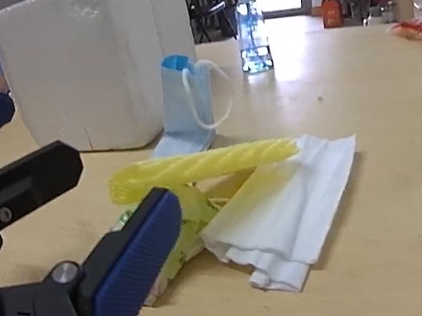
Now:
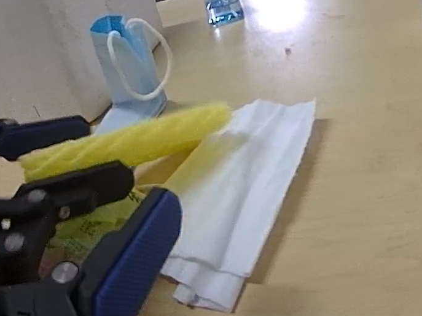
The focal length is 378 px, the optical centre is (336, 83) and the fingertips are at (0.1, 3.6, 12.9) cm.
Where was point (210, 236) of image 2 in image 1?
[281, 235]
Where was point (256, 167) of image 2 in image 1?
[311, 185]
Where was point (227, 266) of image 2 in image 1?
[296, 256]
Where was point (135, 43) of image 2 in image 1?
[200, 81]
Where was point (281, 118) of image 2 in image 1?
[326, 149]
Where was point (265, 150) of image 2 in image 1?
[317, 173]
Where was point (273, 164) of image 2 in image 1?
[325, 183]
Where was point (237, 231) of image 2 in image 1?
[301, 231]
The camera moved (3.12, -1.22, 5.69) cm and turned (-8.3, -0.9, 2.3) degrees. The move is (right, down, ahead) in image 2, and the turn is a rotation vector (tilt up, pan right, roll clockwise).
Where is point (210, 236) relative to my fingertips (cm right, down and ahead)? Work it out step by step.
Same point in image 1: (281, 235)
Lens distortion: too large to triangulate
Estimated depth ≈ 15.0 cm
Right of the camera ≈ -5.5 cm
Down from the camera ≈ 6.8 cm
From the fingertips = (right, down, depth) − fingertips = (-5.5, 6.8, 15.0) − (0.1, 3.6, 12.9) = (-5.6, 3.2, 2.1) cm
Between the fingers? no
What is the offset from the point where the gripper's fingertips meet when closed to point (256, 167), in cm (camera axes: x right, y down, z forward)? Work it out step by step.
Same point in image 1: (311, 185)
Lens distortion: small
Without the rotation = (311, 185) rotated by (8.3, 0.9, -2.3) degrees = (320, 129)
Parallax in x = 320 − 256 = 64 px
Pixels from centre = 320 − 336 = -16 px
Depth = (focal length × move right − pixels from centre × move ahead) / parallax = (378 × 3.12 − (-16) × 5.69) / 64 = (1179.36 − (-91.04)) / 64 = 1270.4 / 64 = 19.9 cm
Right of the camera ≈ -4.3 cm
Down from the camera ≈ 4.6 cm
From the fingertips = (right, down, depth) − fingertips = (-4.3, 4.6, 19.9) − (0.1, 3.6, 12.9) = (-4.4, 1.0, 7.0) cm
Between the fingers? no
